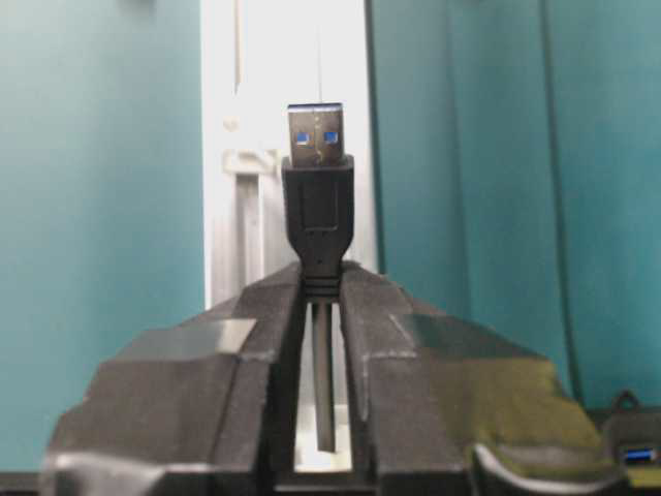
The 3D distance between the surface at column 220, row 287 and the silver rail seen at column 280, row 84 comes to 7.7 cm.
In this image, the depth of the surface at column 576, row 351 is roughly 27.4 cm.
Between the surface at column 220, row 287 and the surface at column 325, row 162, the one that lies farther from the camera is the surface at column 220, row 287.
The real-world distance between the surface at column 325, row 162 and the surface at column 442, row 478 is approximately 9.3 cm.
